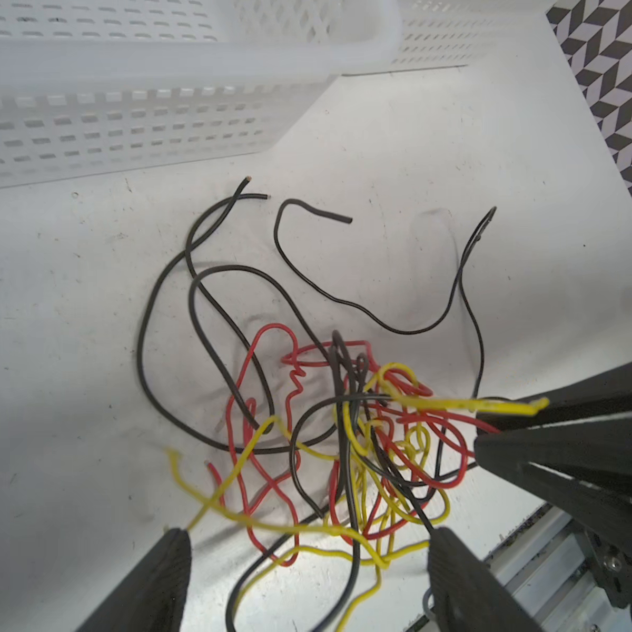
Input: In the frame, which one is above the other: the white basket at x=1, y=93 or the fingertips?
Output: the white basket at x=1, y=93
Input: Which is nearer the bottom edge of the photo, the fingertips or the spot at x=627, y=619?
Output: the spot at x=627, y=619
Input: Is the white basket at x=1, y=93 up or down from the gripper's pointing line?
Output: up
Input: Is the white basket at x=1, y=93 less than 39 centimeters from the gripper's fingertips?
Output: yes
